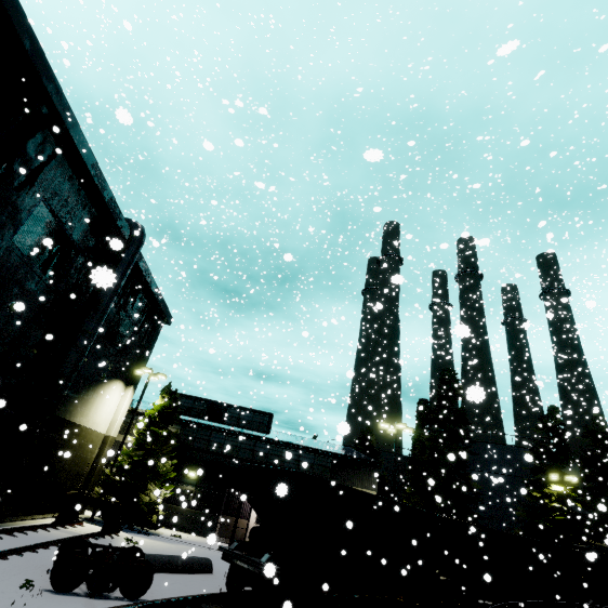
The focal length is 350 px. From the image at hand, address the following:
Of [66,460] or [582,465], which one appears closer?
[66,460]

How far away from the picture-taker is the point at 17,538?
1381 centimetres

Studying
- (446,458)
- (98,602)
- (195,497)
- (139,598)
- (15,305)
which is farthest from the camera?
(446,458)

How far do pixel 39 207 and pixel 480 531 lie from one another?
29.5 metres

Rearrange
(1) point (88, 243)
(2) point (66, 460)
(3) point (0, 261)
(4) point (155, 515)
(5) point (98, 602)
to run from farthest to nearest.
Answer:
1. (4) point (155, 515)
2. (2) point (66, 460)
3. (1) point (88, 243)
4. (3) point (0, 261)
5. (5) point (98, 602)

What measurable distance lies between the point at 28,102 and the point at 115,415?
70.8ft

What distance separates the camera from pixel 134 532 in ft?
70.7

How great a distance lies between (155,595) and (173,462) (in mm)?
15079

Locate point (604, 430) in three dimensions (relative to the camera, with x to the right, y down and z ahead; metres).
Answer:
(29.44, 12.37, 36.18)

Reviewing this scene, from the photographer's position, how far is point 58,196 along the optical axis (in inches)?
617

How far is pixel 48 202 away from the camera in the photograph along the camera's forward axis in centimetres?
1512

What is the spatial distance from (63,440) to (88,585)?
13021 mm

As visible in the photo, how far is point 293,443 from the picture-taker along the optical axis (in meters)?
30.1

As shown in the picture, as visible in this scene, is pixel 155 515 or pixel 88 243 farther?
pixel 155 515

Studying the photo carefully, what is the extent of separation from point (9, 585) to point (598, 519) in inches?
1724

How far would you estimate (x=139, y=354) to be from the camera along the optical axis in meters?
28.3

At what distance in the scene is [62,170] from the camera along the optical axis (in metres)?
15.5

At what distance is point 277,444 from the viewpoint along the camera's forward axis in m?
29.8

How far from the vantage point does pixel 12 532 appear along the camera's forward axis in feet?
46.4

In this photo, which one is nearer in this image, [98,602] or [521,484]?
[98,602]

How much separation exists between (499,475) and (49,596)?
41.4 m

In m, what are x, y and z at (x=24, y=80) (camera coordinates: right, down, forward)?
(-9.93, -7.90, 11.50)

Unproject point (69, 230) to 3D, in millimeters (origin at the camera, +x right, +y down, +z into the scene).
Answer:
(-11998, -3735, 16920)
